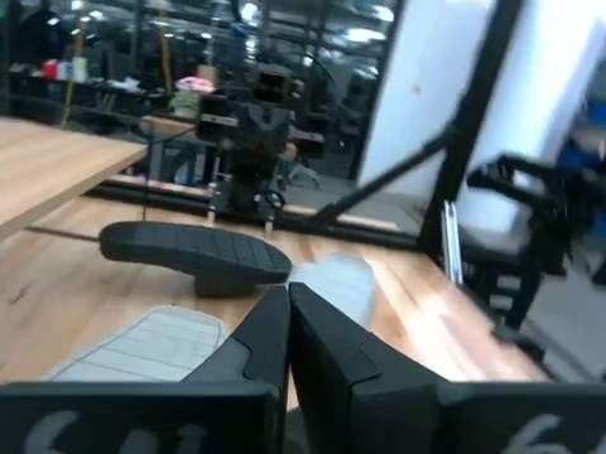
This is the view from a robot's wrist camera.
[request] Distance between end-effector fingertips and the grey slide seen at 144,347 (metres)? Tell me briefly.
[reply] About 0.210 metres straight-line.
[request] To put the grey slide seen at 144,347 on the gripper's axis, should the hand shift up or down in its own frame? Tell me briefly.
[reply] Move down.
